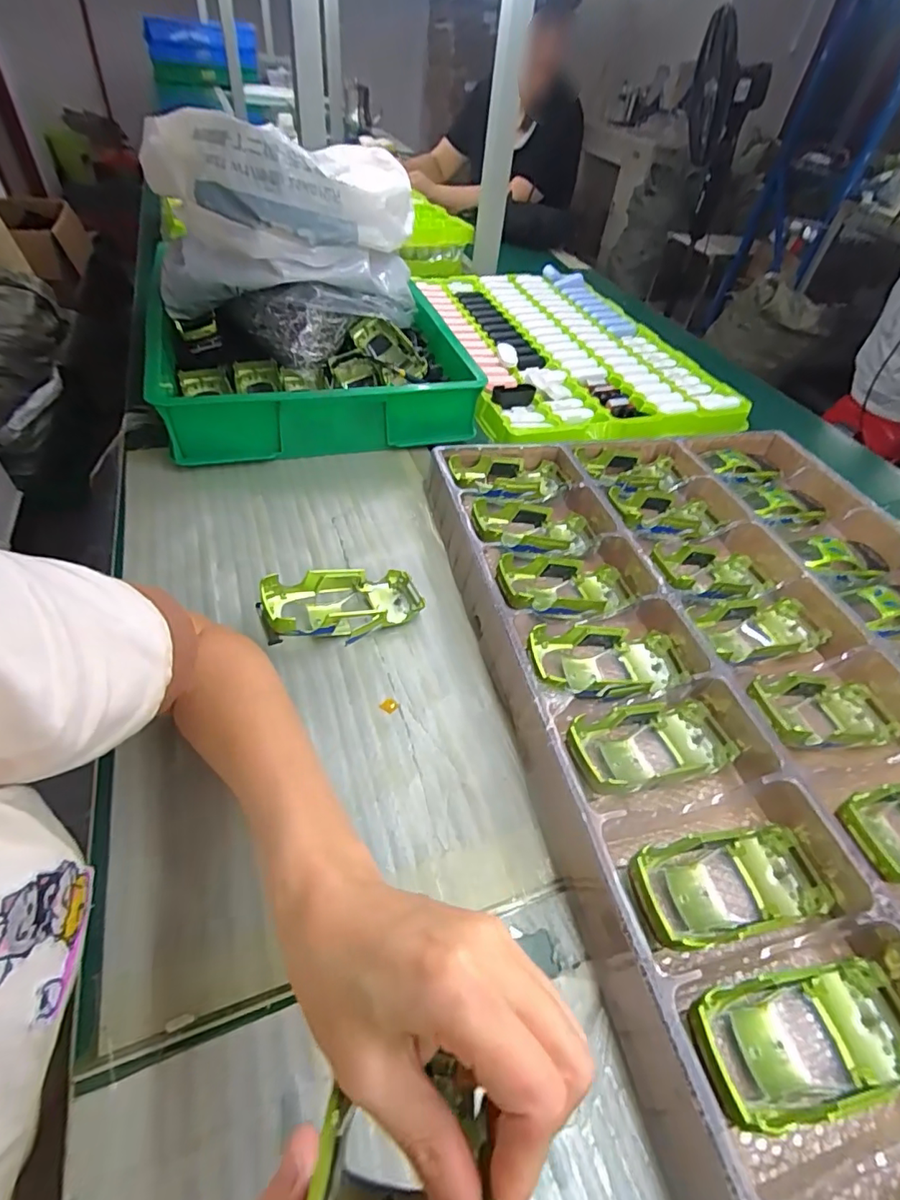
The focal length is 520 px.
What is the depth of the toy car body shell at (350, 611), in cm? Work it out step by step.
Opposite edges: (256, 608), (424, 602)
Physical size ≈ 13.9 cm
Size in pixels = √((424 - 256)² + (608 - 602)²) = 168 px
Distance from the camera = focal length × physical size / size in pixels = 520 × 13.9 / 168 = 43.0 cm
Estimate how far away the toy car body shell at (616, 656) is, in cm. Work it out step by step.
Opposite edges: (529, 657), (686, 672)
Physical size ≈ 12.5 cm
Size in pixels = √((686 - 529)² + (672 - 657)²) = 158 px
Distance from the camera = focal length × physical size / size in pixels = 520 × 12.5 / 158 = 41.1 cm
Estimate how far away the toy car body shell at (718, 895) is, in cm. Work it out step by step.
Opposite edges: (638, 906), (810, 864)
Physical size ≈ 10.6 cm
Size in pixels = √((810 - 638)² + (906 - 864)²) = 177 px
Distance from the camera = focal length × physical size / size in pixels = 520 × 10.6 / 177 = 31.1 cm
